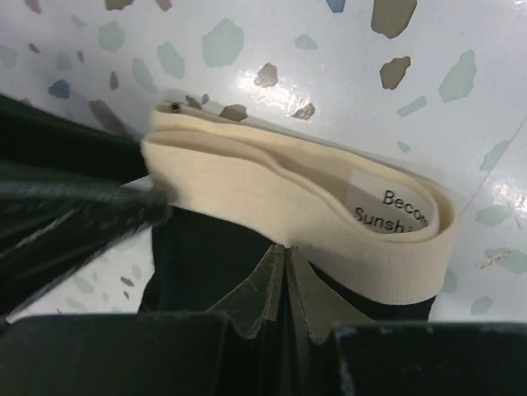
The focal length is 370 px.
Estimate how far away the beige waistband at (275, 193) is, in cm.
14.7
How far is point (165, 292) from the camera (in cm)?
19.8
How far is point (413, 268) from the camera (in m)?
0.131
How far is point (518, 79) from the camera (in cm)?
11.9
